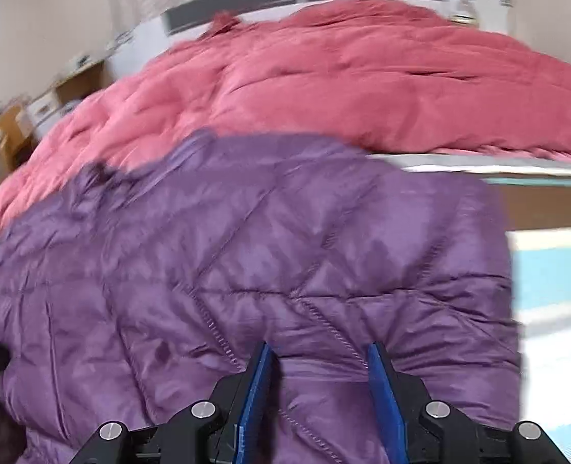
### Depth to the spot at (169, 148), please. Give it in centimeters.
40.4 cm

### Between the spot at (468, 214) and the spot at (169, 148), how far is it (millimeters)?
382 mm

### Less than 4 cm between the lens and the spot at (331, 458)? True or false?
False

